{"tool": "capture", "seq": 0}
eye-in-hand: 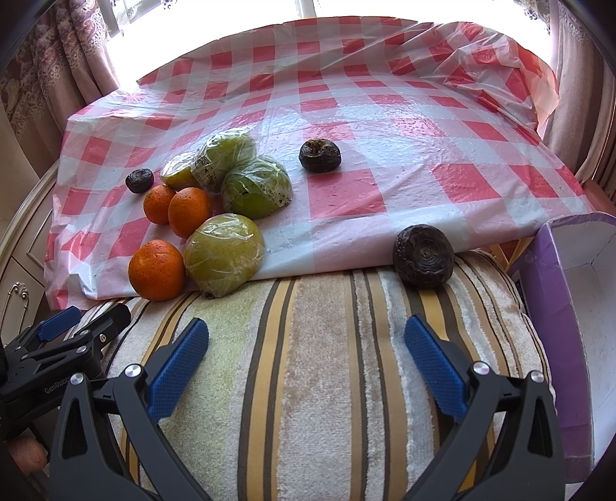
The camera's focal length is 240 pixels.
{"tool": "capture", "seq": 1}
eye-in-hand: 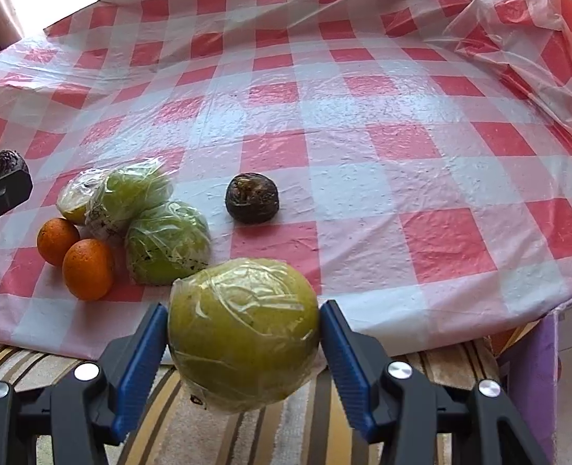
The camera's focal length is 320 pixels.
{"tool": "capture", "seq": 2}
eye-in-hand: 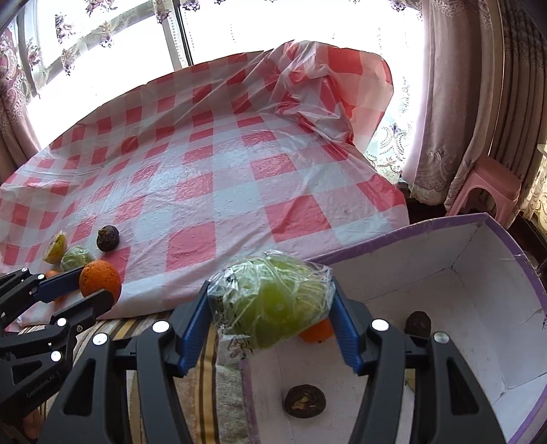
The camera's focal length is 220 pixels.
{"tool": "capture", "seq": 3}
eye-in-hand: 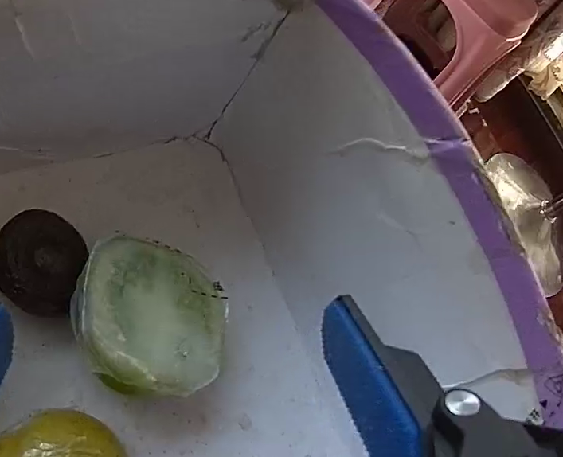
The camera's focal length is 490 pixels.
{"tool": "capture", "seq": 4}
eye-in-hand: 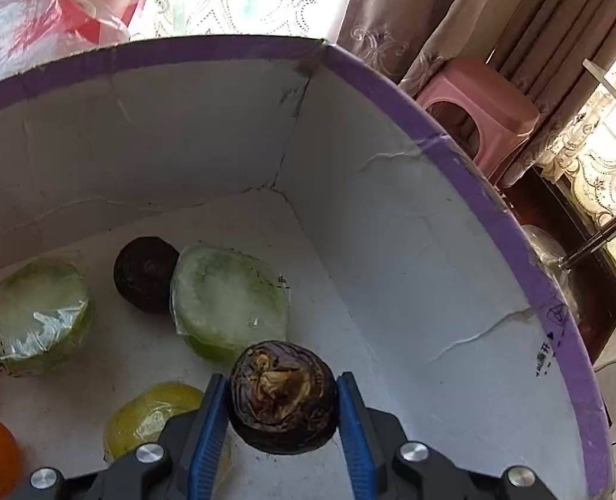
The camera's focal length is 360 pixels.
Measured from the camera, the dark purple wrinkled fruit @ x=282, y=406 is 101 mm away.
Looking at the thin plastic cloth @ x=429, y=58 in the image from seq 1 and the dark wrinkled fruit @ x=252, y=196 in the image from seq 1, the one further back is the thin plastic cloth.
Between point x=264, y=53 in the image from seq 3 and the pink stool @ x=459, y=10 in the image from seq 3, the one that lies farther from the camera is the pink stool @ x=459, y=10 in the image from seq 3.
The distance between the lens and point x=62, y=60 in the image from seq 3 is 146 mm.
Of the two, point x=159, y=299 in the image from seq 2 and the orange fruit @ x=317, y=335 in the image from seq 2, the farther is the orange fruit @ x=317, y=335 in the image from seq 2.
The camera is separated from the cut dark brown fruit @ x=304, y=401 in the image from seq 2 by 163 mm.
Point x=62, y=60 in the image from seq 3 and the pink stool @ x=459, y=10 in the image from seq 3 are 852 mm apart.
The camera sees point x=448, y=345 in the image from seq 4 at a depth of 159 mm.
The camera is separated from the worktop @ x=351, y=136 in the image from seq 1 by 271 mm.
